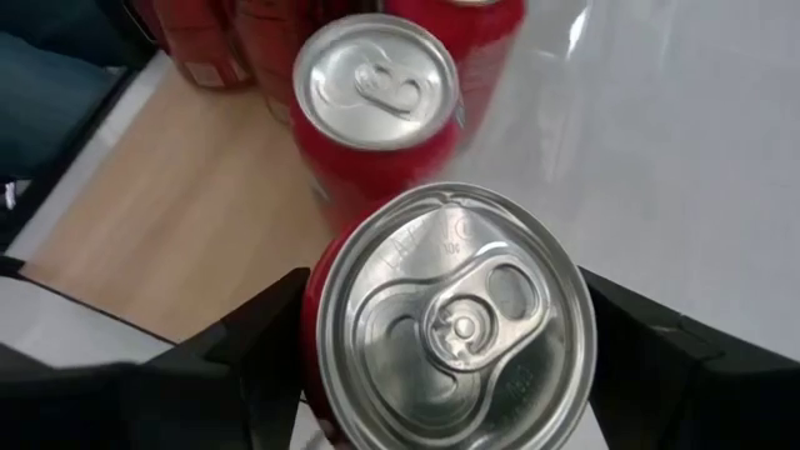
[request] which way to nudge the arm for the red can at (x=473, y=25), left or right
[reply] Right.
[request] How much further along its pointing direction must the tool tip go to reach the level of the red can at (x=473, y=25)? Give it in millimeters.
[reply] 75 mm.
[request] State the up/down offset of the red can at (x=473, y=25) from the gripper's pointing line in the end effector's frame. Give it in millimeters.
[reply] 73 mm up.
